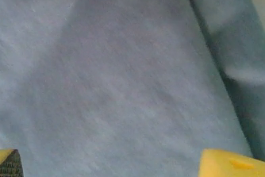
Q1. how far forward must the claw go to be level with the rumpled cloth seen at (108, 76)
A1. Something like 55 mm.

